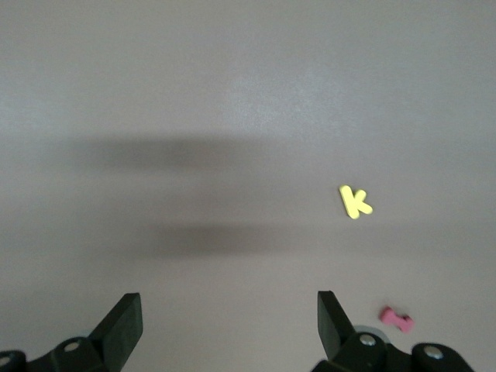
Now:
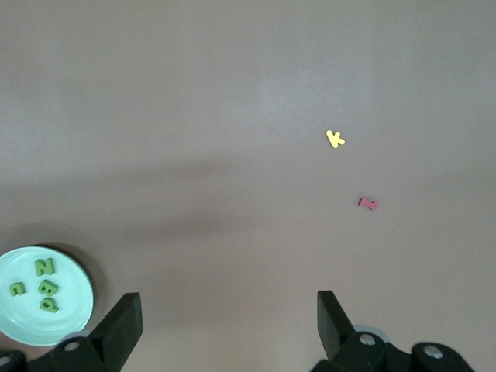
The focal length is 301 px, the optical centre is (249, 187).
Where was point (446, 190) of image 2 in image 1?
out of view
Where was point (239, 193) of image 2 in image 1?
[166, 275]
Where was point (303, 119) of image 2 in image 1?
[300, 158]
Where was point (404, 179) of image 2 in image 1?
[466, 285]
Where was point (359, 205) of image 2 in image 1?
[379, 320]
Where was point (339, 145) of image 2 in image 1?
[360, 214]
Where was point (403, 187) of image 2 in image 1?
[461, 298]
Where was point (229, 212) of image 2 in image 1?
[145, 306]
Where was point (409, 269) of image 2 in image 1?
out of view
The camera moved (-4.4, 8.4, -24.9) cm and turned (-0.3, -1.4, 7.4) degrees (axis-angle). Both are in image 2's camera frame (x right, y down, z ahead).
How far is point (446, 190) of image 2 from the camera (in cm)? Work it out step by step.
Same point in image 1: out of view, so can't triangulate
Depth: about 55.4 cm
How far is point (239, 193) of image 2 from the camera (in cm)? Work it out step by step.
Same point in image 1: (166, 275)
Lens distortion: small
Corrected for the turn = (166, 275) rotated by (0.3, 1.4, -7.4) degrees = (186, 282)
Shift in y = 282 - 193 = 89 px
Pixels from centre = 282 - 187 = 95 px
Depth = (focal length * move down - pixels from centre * move ahead) / shift = (301 * 8.4 - 95 * (-24.9)) / 89 = (2528.4 - (-2365.5)) / 89 = 4893.9 / 89 = 55.0 cm
